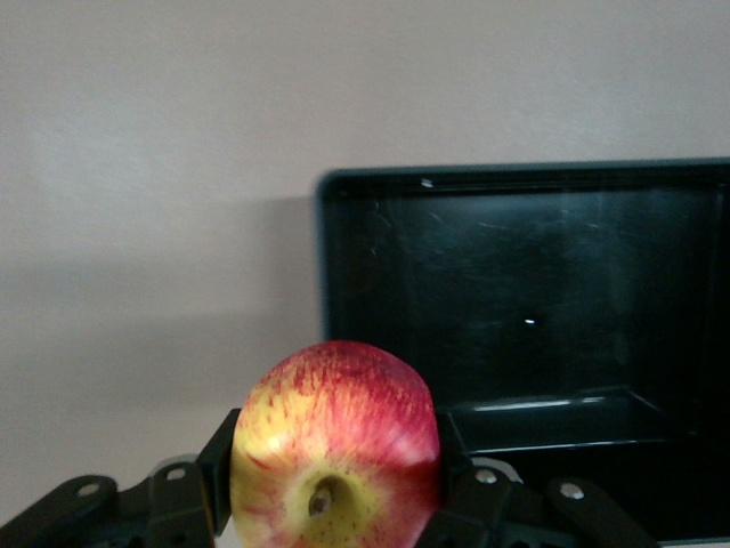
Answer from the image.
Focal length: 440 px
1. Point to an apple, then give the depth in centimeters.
(335, 443), 12.5 cm
